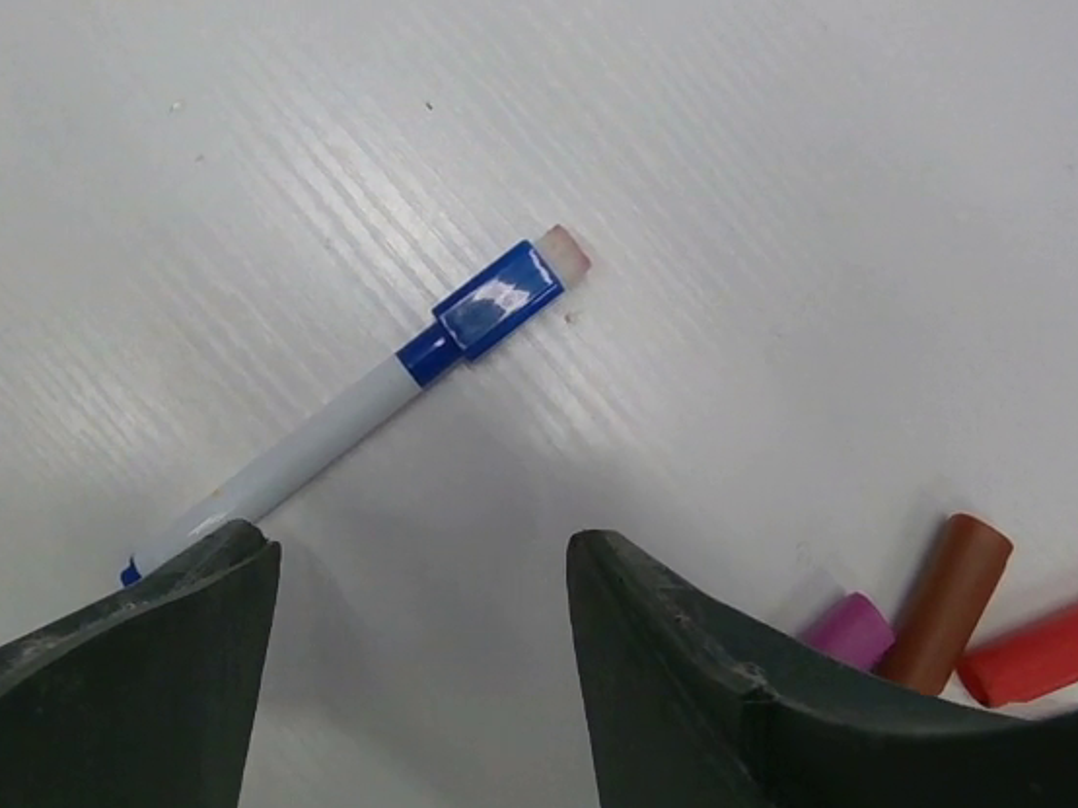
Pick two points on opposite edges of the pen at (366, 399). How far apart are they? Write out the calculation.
Physical size ≈ 11.3 cm
Edges: (125, 583), (575, 242)
Size in the image = √((575 − 125)² + (583 − 242)²) = 565 px
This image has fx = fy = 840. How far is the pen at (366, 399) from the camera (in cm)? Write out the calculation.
Distance = focal length × physical size ÷ size in the image = 840 × 11.3 ÷ 565 = 16.8 cm
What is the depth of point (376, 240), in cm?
16.7
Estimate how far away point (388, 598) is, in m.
0.170
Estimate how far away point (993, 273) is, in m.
0.163
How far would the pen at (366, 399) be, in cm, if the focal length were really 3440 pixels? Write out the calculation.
Distance = focal length × physical size ÷ size in the image = 3440 × 11.3 ÷ 565 = 68.8 cm
